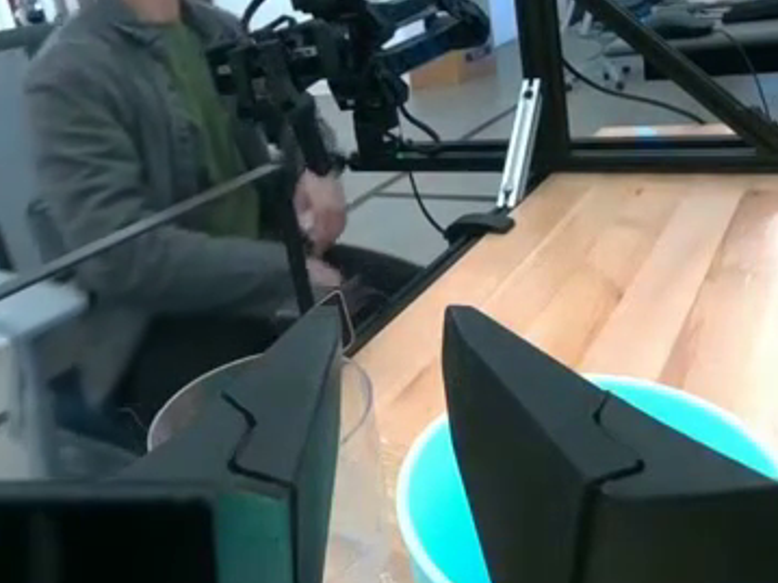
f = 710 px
Centering the claw on the cup at (x=694, y=415) means moving it 8 cm to the right and 5 cm down.
To be level with the cup at (x=694, y=415), the gripper must still advance 5 cm.
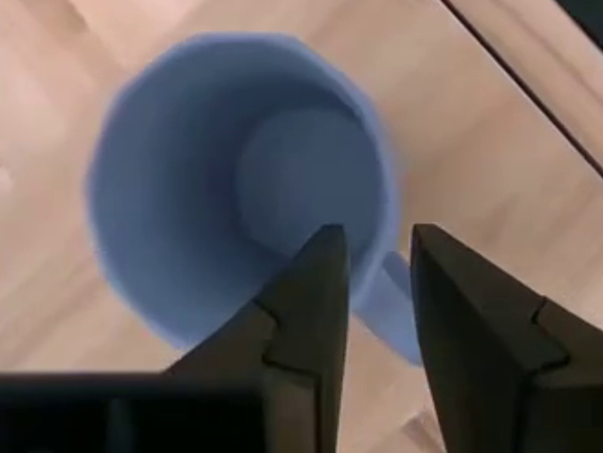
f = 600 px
To be level with the cyan mug, the gripper must still advance 14 cm.
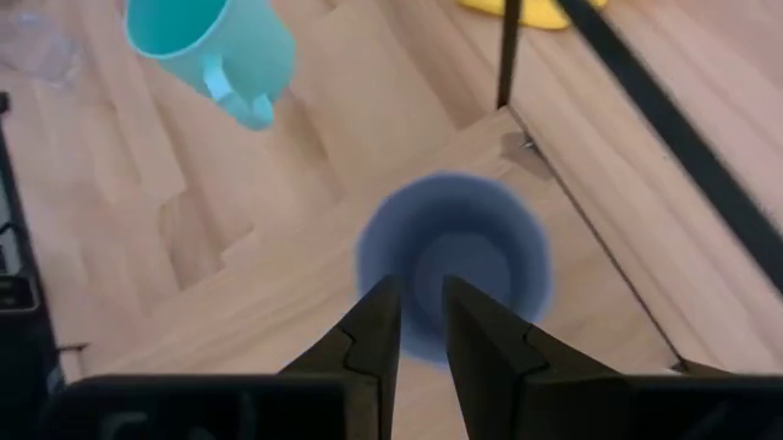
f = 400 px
To be level with the cyan mug at (x=222, y=42), the gripper must still advance 17 cm.
